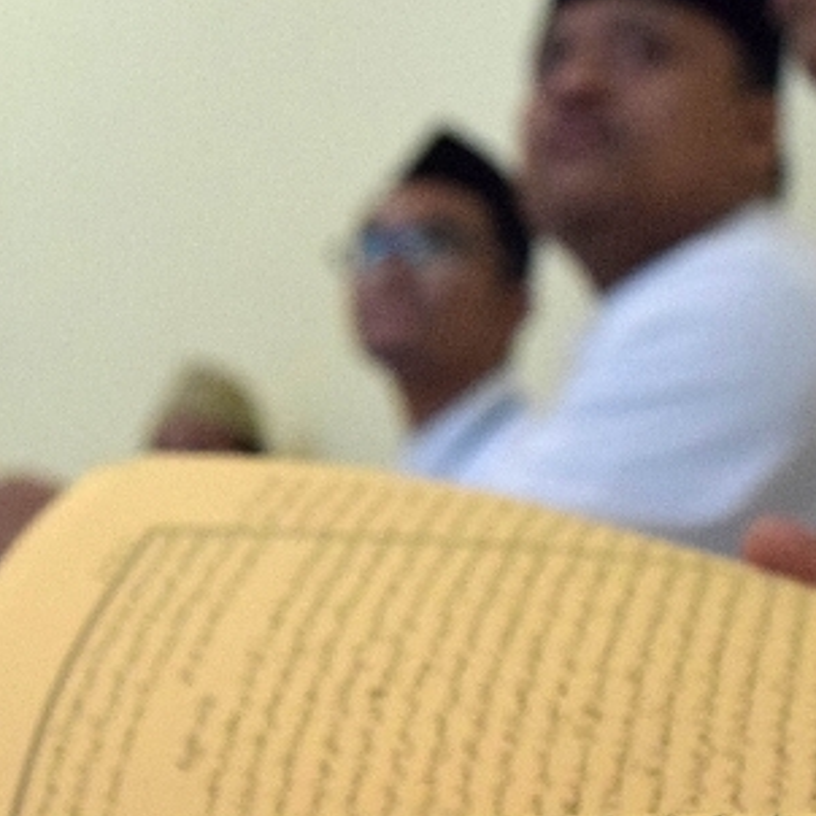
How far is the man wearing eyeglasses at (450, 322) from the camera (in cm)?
122.1
